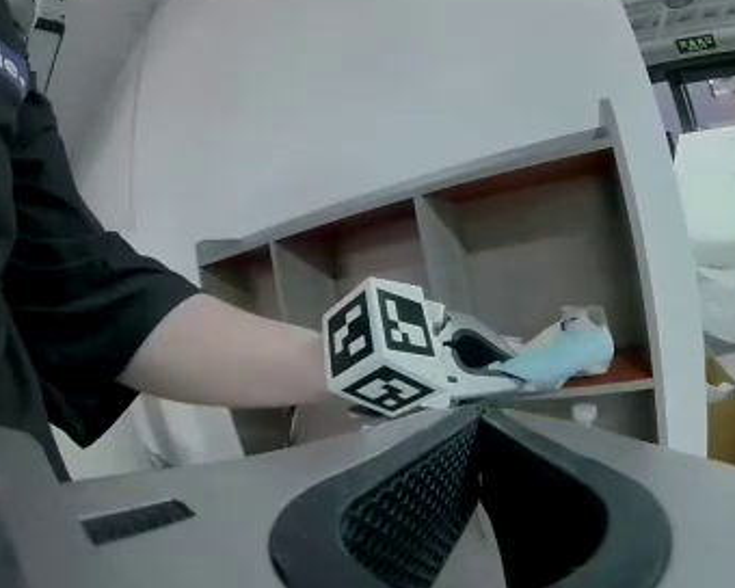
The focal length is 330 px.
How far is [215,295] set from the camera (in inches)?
32.00

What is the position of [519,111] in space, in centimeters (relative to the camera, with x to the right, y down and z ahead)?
(22.0, -28.2, 41.2)

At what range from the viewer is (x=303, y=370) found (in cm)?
31.5

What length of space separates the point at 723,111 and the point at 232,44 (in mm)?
3725

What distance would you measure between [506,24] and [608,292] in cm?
47.4

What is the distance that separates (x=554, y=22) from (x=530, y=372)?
529 millimetres

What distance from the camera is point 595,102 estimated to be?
1.112 ft

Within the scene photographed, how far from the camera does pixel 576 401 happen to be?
0.401 metres

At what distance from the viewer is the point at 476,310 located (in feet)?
1.624

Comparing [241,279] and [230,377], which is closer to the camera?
[230,377]

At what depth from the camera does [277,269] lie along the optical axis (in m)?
0.600

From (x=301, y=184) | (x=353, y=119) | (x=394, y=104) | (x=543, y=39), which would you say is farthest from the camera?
(x=301, y=184)

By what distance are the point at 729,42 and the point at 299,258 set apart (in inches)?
146.46

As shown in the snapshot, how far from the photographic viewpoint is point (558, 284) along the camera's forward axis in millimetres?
416

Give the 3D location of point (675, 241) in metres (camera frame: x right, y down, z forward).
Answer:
(0.406, -0.060, 0.305)

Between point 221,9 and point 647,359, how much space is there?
4.987 feet

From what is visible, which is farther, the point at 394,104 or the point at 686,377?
the point at 394,104

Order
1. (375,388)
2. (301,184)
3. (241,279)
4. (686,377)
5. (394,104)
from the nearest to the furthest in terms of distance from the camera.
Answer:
(375,388)
(686,377)
(394,104)
(301,184)
(241,279)

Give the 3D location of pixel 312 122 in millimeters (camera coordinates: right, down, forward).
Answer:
(-138, -367, 681)

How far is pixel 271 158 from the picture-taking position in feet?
2.552

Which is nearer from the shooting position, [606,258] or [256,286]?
[606,258]

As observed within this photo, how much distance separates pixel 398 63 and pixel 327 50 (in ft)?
0.702

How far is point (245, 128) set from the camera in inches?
33.05
